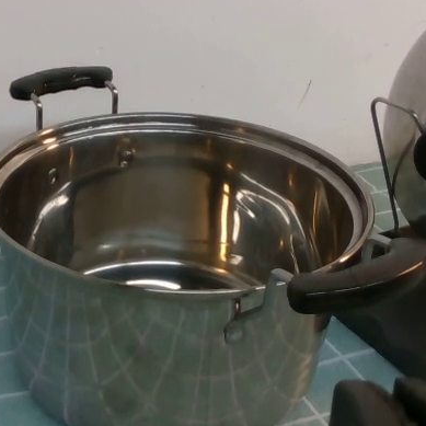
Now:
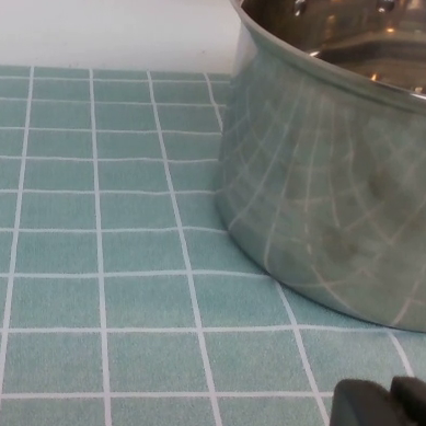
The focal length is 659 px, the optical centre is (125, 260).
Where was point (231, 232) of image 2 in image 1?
[32, 393]
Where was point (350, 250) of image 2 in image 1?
[130, 402]
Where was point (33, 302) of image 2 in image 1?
out of view
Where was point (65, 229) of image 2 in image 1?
out of view
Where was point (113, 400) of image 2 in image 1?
out of view
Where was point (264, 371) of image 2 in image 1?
out of view
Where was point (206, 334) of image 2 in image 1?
out of view
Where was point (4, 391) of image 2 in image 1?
out of view
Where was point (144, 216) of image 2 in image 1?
out of view
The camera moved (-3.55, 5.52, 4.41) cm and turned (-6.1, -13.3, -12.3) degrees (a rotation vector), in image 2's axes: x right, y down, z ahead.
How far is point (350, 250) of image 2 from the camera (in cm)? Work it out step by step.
In image 1: (130, 402)
Lens distortion: small
With the camera's turn undone = (130, 402) rotated by (6.1, 13.3, 12.3) degrees = (260, 347)
Disparity in y = 347 − 250 = 97 px
Pixels from centre = 347 − 260 = 87 px
Depth = (focal length × move down − pixels from centre × move ahead) ÷ disparity = (659 × 5.52 − 87 × 4.41) ÷ 97 = (3637.68 − 383.67) ÷ 97 = 3254.01 ÷ 97 = 33.5 cm
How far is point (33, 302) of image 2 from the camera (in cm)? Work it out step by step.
In image 1: out of view, so can't triangulate
Depth ≈ 35.8 cm
